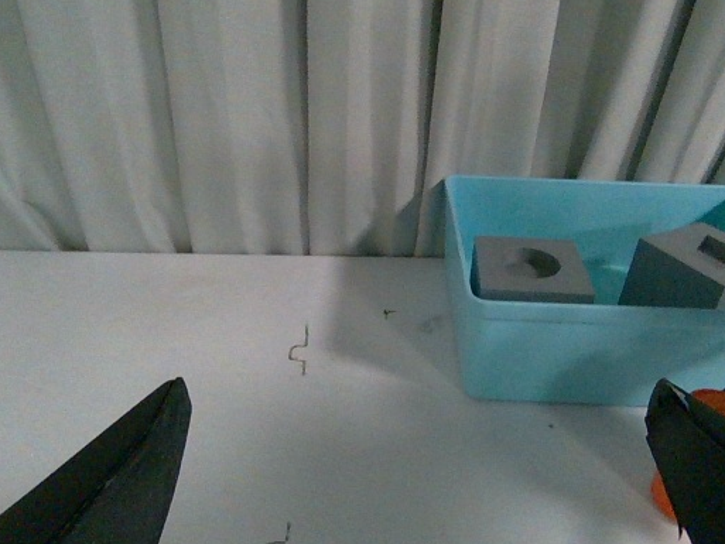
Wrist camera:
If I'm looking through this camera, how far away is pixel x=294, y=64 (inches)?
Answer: It's about 20.8 inches away.
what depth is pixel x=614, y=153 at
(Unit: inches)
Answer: Around 23.2 inches.
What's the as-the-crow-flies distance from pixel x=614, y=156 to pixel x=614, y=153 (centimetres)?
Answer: Roughly 0.3 centimetres in a straight line.
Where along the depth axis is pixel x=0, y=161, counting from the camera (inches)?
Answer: Roughly 22.9 inches from the viewpoint.
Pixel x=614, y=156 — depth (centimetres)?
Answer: Estimated at 59.0 centimetres.
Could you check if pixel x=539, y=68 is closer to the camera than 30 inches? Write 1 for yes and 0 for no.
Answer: 1
